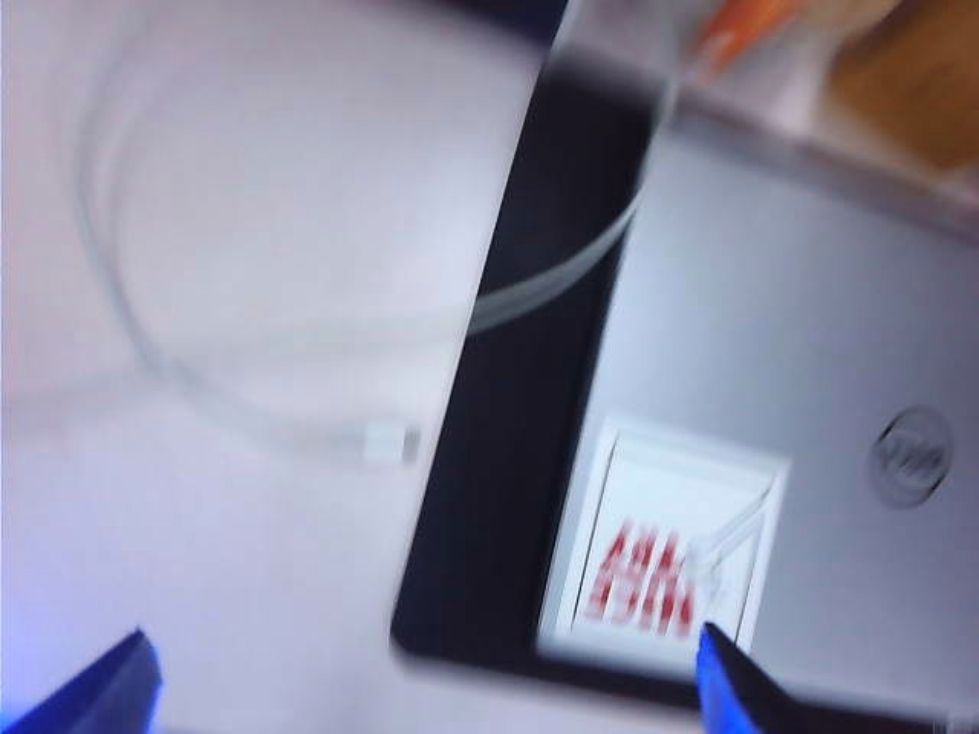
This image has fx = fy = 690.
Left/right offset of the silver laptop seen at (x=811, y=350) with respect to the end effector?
Right: 15.2 centimeters.
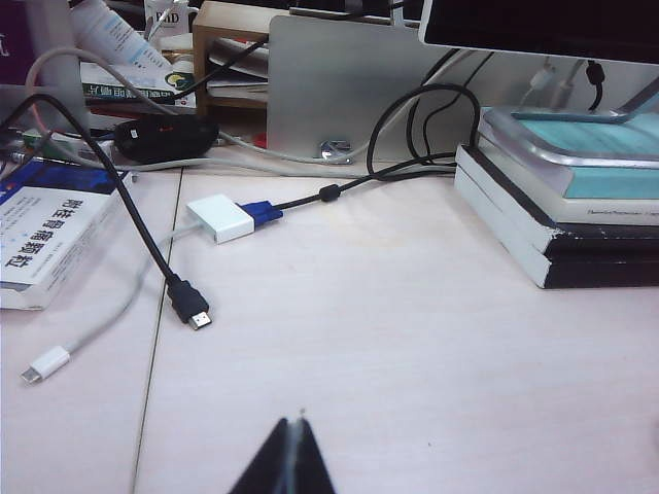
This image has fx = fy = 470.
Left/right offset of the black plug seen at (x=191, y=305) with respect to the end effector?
Left: 9.8 centimeters.
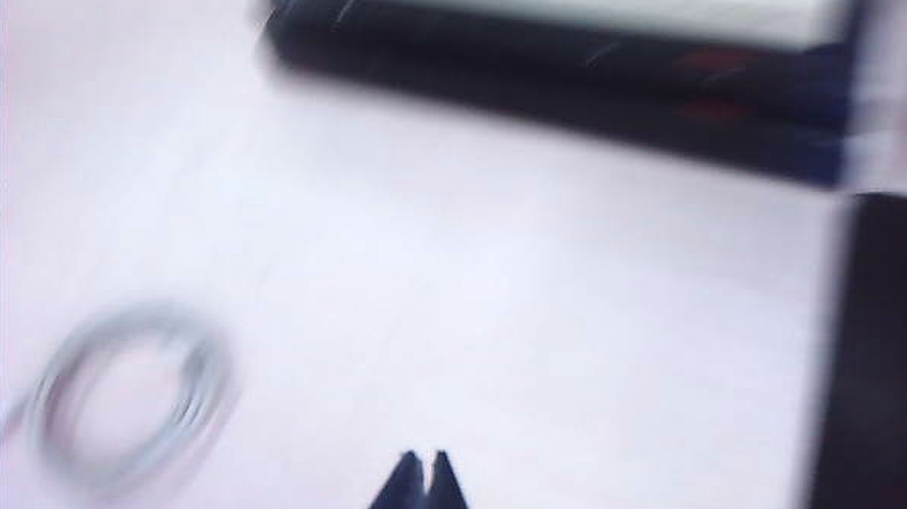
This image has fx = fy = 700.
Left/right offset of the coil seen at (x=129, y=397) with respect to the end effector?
Left: 15.2 centimeters.
